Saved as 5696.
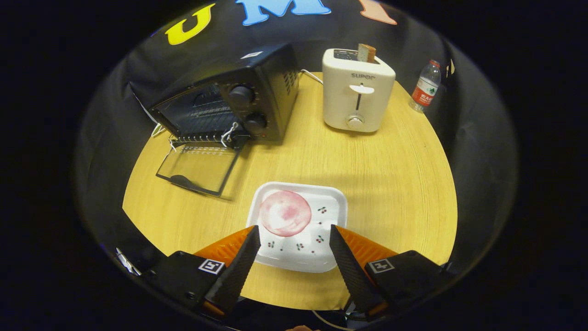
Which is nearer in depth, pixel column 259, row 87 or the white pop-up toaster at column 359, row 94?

pixel column 259, row 87

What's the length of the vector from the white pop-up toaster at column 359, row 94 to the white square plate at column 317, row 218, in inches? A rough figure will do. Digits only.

9

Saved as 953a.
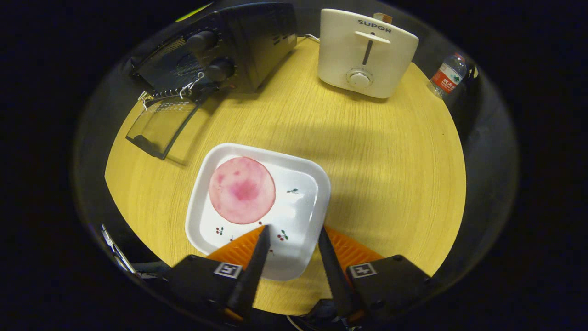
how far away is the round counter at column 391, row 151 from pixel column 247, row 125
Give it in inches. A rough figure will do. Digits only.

8

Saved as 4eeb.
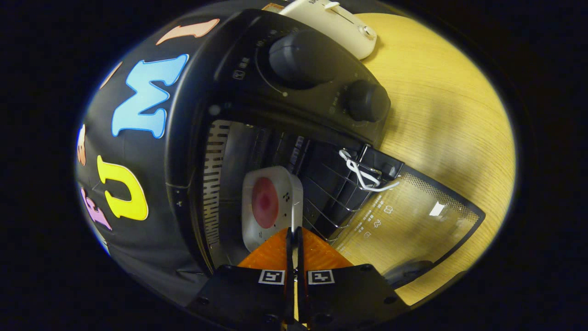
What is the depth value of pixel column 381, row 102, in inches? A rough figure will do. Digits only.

4

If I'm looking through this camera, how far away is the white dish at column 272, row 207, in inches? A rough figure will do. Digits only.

7

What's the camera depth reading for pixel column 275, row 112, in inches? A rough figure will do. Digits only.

3

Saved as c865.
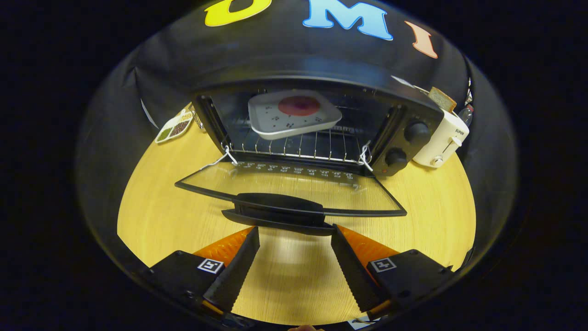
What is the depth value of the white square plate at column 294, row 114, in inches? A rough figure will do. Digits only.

10

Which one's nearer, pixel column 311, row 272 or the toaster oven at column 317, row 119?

pixel column 311, row 272

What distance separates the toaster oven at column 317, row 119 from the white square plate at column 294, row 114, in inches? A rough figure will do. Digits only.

2

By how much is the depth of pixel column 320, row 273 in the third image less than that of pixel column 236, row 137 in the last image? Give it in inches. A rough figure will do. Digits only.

7

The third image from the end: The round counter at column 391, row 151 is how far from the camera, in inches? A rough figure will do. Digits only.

7

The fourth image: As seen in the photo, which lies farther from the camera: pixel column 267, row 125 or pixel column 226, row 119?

pixel column 267, row 125

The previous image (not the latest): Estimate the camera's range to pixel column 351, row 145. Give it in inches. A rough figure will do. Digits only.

5

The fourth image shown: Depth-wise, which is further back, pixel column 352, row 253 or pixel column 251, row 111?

pixel column 251, row 111

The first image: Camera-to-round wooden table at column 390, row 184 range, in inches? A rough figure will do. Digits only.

9

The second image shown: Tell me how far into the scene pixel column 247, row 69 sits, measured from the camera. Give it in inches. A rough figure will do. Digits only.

6

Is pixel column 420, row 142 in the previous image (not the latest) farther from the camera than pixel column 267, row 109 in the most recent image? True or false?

False.

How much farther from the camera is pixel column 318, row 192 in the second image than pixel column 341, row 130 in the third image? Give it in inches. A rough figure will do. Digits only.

2

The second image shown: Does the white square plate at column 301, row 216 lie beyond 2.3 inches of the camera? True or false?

True.

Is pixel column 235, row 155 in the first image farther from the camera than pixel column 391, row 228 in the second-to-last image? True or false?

True.

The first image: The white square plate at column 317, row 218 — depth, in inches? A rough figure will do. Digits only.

8

